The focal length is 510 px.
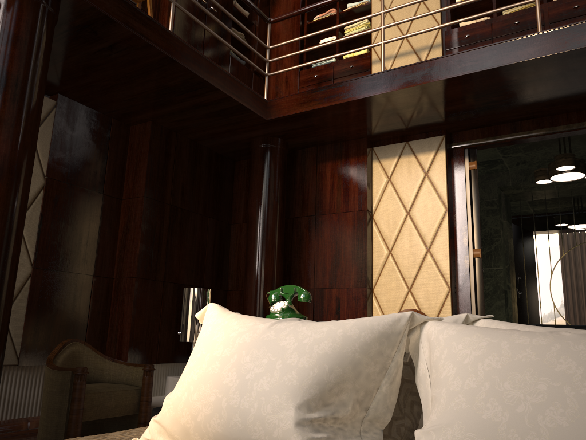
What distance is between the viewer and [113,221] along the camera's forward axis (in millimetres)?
3836

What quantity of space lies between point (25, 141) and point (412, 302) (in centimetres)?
272

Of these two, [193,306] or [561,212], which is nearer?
[193,306]

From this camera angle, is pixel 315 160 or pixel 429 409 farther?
pixel 315 160

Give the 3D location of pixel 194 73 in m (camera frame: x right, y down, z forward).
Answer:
(-0.62, -0.93, 3.20)

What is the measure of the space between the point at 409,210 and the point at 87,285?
243cm

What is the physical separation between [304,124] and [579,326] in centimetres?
292

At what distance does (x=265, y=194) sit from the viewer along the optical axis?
161 inches

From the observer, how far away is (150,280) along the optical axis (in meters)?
3.79

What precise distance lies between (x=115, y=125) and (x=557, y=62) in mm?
3078

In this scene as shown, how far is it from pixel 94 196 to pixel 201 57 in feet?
4.28

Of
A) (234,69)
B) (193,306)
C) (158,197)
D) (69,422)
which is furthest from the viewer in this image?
(234,69)

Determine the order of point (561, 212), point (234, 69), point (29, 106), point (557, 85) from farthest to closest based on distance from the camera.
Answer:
point (561, 212)
point (234, 69)
point (557, 85)
point (29, 106)

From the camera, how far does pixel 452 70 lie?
10.4 ft

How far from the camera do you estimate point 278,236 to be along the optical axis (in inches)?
160

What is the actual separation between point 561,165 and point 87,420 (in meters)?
3.73

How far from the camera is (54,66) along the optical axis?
3.18m

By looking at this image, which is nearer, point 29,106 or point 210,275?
point 29,106

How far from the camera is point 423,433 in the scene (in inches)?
27.1

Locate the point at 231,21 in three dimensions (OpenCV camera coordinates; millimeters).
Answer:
(-562, -1813, 4639)

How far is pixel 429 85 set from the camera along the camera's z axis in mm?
3252

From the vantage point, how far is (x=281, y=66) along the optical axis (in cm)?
495

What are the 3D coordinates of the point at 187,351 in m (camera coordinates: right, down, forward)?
(-0.84, 1.05, 4.05)
